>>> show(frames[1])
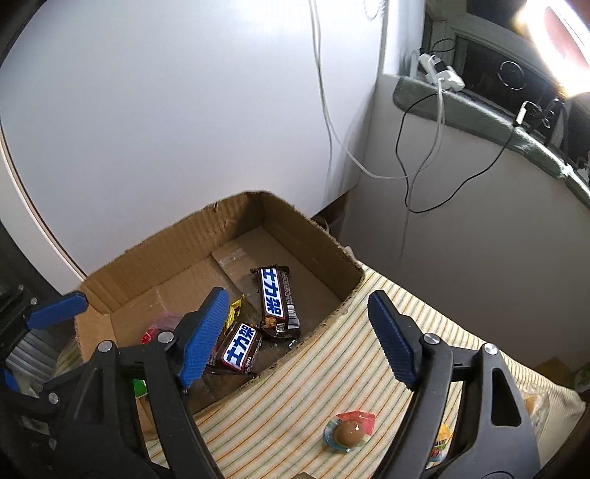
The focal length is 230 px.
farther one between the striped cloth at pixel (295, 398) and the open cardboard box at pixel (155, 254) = the open cardboard box
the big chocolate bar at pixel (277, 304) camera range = 19.9 centimetres
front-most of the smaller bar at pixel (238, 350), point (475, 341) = the smaller bar at pixel (238, 350)
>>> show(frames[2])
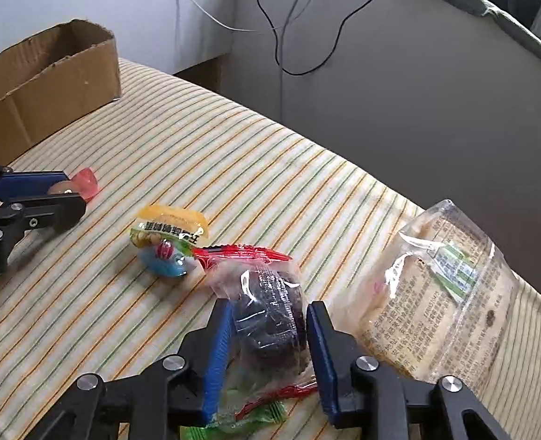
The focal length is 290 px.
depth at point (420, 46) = 36.0 centimetres
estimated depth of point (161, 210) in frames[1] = 23.2 centimetres
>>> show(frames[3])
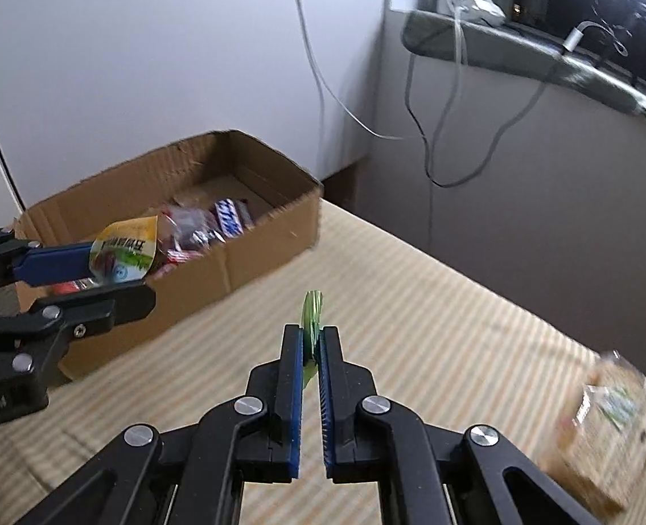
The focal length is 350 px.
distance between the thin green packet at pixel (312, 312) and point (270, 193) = 25.4 centimetres
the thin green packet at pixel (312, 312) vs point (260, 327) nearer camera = the thin green packet at pixel (312, 312)
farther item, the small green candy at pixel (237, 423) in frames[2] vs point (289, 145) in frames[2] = point (289, 145) in frames[2]
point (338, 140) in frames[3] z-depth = 62.4 centimetres
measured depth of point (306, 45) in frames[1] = 24.1 centimetres
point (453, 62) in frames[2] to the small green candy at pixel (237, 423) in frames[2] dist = 51.9 centimetres
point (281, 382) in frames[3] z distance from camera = 8.8 centimetres
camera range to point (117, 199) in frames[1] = 17.9 centimetres
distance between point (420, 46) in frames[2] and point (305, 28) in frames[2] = 21.4 centimetres
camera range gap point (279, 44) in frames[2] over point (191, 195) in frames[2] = 33.1 centimetres
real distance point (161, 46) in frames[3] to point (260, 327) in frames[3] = 30.4 centimetres
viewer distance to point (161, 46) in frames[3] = 29.1 centimetres
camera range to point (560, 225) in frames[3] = 50.0 centimetres
